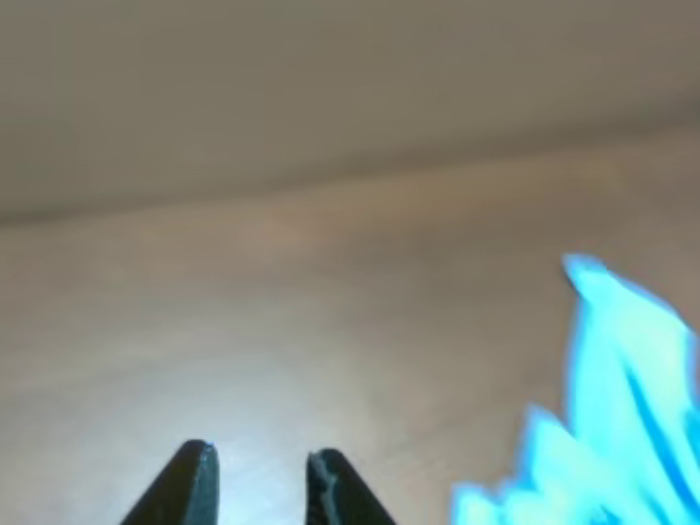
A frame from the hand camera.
distance camera the cardboard-coloured wall at pixel (x=224, y=32)
Answer in centimeters. Leave out the unit.
Answer: 45.0
What's the depth of the spot at (x=632, y=53) in this frame, in centimeters? Leave out the unit.
Answer: 73.7
camera to the spot at (x=105, y=354) distance pls
Answer in centimeters. Leave out the unit.
Answer: 49.6
Guess how far the spot at (x=455, y=446) is from the lens. Answer in centimeters. Leave out the unit.
Answer: 54.9
How far from the camera would you say the spot at (x=98, y=14) is, in centimeters? Leave out the unit.
Answer: 39.1
Which is at less depth: the spot at (x=183, y=76) or the spot at (x=189, y=238)?
Answer: spot at (x=183, y=76)
How far back from the lens is the spot at (x=560, y=119), in centimeters? Leave out the unit.
Answer: 80.6
